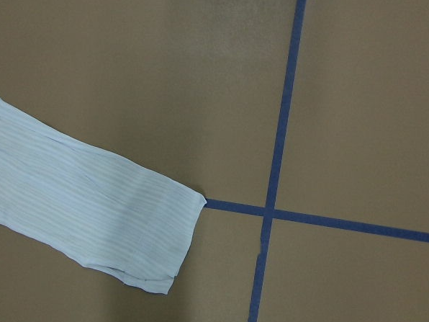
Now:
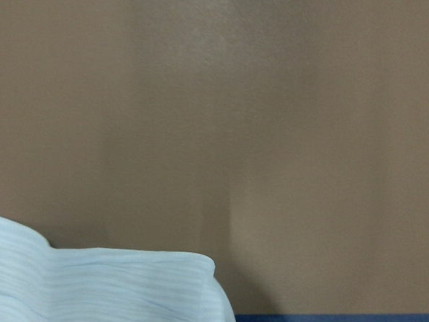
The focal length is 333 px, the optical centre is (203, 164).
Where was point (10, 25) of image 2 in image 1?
[44, 5]
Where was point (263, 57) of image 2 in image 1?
[178, 45]
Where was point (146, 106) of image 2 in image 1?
[110, 61]
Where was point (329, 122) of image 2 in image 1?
[208, 86]
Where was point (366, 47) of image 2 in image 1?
[234, 49]
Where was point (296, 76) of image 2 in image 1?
[194, 58]
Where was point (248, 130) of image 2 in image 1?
[164, 83]
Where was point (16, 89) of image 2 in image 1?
[40, 40]
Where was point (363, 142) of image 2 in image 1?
[226, 100]
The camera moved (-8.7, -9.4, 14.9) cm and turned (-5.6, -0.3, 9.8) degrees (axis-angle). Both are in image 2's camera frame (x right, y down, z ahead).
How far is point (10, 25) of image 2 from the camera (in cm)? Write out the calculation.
In image 1: (44, 5)
Lens distortion: small
Corrected for the turn = (44, 5) rotated by (5.6, 0.3, -9.8) degrees = (10, -5)
Parallax in y = -5 - 25 = -30 px
Pixels from centre = -5 - 164 = -169 px
Depth = (focal length × move down - pixels from centre × move ahead) / parallax = (333 × (-9.4) - (-169) × 14.9) / (-30) = (-3130.2 - (-2518.1)) / (-30) = -612.1 / (-30) = 20.4 cm
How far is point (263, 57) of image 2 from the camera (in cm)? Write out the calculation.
In image 1: (178, 45)
Lens distortion: small
Corrected for the turn = (178, 45) rotated by (5.6, 0.3, -9.8) degrees = (155, 13)
Parallax in x = 155 - 263 = -108 px
Pixels from centre = 155 - 203 = -48 px
Depth = (focal length × move right - pixels from centre × move ahead) / parallax = (333 × (-8.7) - (-48) × 14.9) / (-108) = (-2897.1 - (-715.2)) / (-108) = -2181.9 / (-108) = 20.2 cm
